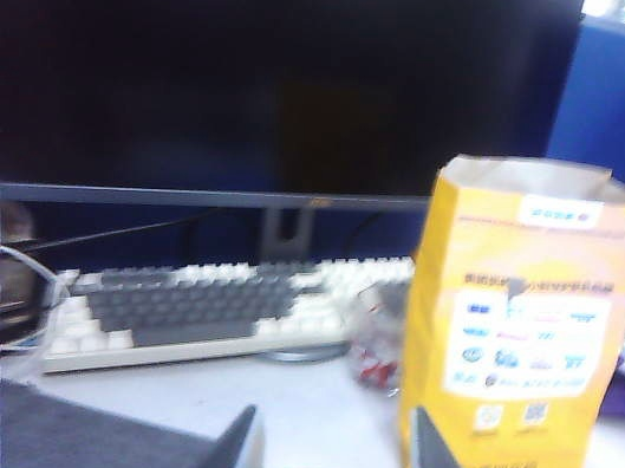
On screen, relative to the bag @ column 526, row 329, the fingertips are lower.
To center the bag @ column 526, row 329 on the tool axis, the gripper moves 11.0 cm to the right and 19.9 cm down.
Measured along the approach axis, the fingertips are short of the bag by 24.0 cm.
